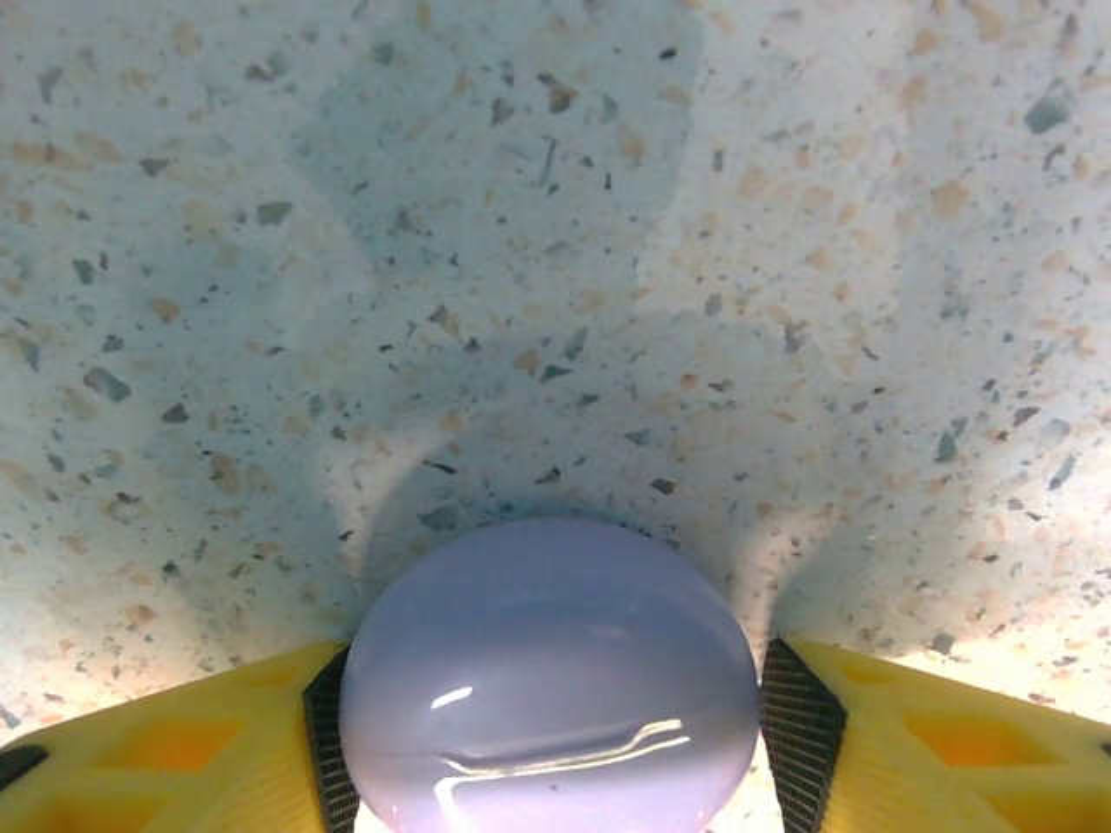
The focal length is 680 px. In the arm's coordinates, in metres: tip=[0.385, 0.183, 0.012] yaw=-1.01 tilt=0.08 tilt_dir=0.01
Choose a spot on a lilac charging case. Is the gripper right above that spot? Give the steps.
Lilac charging case: pixel (549, 686)
Spot straight below the gripper: (568, 675)
Gap right in the picture ≈ -0.002 m
Gap up in the picture ≈ 0.013 m
Picture right, in the arm's axes = (cos(yaw), sin(yaw)) = (cos(-1.01), sin(-1.01)) = (0.532, -0.847)
Picture up, in the arm's axes = (-sin(yaw), cos(yaw)) = (0.847, 0.532)
Move = gap right · picture right + gap up · picture up = -0.002 · (0.532, -0.847) + 0.013 · (0.847, 0.532) = (0.010, 0.009) m
Target = tip + move = (0.385, 0.183) + (0.010, 0.009) = (0.395, 0.192) m
Distance to move = √(0.010² + 0.009²) = 0.013 m
Lined up (within 0.02 m)? 0.013 < 0.02, so yes
